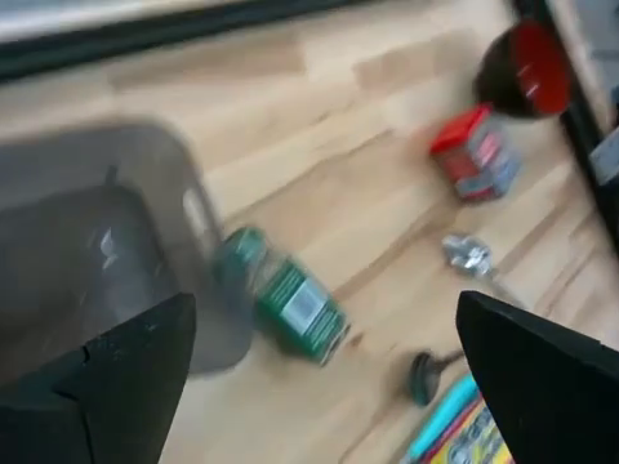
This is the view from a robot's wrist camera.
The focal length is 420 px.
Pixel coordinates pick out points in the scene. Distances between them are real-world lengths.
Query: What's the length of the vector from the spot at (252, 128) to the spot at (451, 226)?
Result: Looks like 24.2 cm.
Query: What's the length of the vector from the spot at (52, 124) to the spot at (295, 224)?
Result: Looks like 18.8 cm.
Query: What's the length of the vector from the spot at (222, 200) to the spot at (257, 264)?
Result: Looks like 6.8 cm.
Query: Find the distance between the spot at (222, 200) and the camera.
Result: Roughly 31.4 cm.
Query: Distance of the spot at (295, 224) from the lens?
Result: Approximately 34.7 cm.
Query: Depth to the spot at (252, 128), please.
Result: It's about 33.8 cm away.
